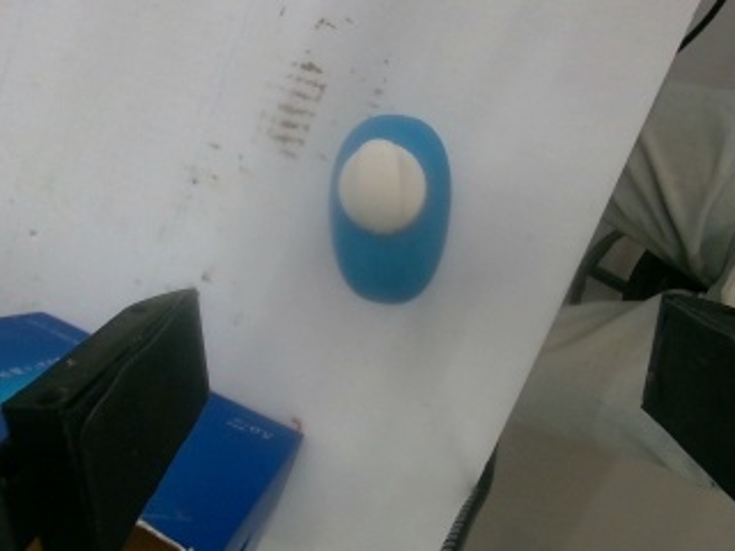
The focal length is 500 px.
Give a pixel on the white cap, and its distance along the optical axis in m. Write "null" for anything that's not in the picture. (389,212), 0.187 meters
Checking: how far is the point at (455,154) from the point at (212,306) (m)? 0.222 meters
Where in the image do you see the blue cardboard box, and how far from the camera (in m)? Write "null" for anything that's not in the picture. (221,458), 0.329 meters
